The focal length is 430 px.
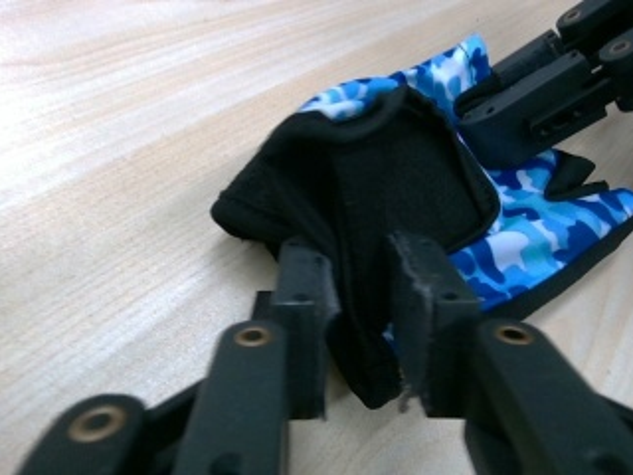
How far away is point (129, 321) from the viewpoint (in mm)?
108

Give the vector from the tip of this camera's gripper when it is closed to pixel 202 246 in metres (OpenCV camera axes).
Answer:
(-0.043, -0.005, 0.008)

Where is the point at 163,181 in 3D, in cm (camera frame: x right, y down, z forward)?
(-4.7, -1.7, 13.1)

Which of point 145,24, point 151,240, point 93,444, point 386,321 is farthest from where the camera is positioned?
point 145,24

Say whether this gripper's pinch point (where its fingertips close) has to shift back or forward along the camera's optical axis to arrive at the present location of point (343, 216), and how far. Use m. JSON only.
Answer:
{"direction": "back", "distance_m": 0.020}

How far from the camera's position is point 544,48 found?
13.6cm

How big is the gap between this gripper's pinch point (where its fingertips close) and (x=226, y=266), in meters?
0.04

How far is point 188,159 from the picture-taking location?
0.14m

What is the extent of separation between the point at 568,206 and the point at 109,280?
5.32 inches

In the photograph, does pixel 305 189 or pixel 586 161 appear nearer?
pixel 305 189

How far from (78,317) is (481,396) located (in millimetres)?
93

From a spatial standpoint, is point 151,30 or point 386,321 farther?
point 151,30

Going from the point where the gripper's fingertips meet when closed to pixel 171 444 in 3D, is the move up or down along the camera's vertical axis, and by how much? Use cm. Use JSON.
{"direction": "down", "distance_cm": 2.2}

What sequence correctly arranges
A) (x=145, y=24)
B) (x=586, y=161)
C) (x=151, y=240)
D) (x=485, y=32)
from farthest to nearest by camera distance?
(x=485, y=32)
(x=145, y=24)
(x=586, y=161)
(x=151, y=240)

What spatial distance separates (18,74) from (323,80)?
0.10 meters

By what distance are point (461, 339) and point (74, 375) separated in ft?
0.28

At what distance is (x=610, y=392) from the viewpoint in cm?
11.9

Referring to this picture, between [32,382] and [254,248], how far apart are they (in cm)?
6.1

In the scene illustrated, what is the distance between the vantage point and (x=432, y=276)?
79 millimetres

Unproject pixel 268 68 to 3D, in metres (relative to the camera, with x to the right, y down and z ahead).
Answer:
(-0.019, -0.065, 0.166)

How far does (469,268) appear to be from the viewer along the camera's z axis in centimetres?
11.8

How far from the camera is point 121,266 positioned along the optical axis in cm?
11.5

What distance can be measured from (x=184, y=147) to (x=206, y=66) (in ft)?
0.14

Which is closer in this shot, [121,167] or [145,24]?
[121,167]

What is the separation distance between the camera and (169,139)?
0.14 meters

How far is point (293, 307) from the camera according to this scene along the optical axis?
0.238 ft

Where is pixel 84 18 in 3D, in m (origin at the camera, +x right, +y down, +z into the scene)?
(-0.088, -0.083, 0.163)
